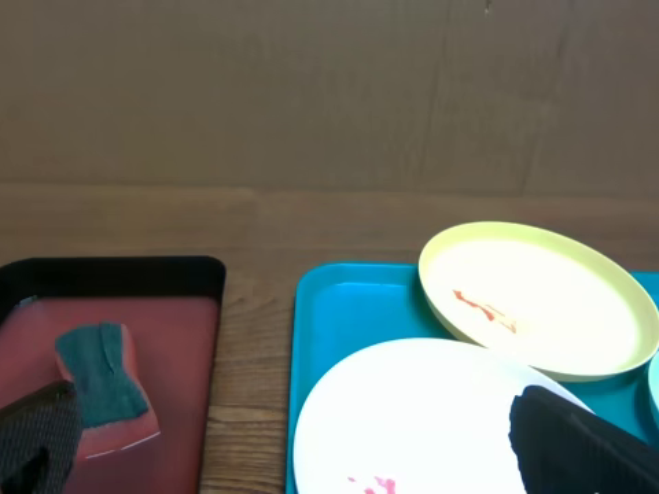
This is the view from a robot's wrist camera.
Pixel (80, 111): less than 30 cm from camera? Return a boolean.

false

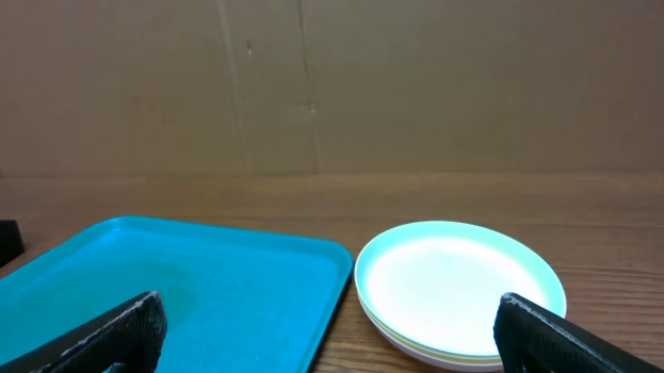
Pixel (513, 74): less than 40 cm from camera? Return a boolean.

false

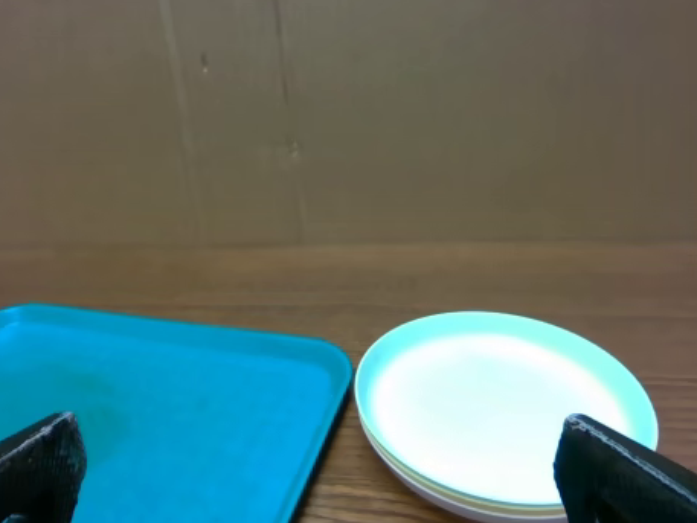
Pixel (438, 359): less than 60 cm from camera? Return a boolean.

true

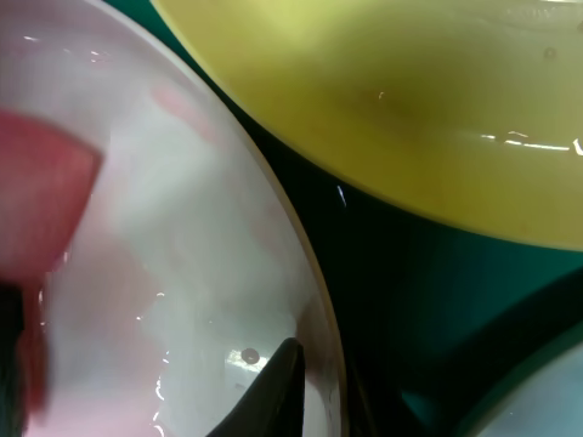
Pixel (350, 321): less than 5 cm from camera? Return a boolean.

false

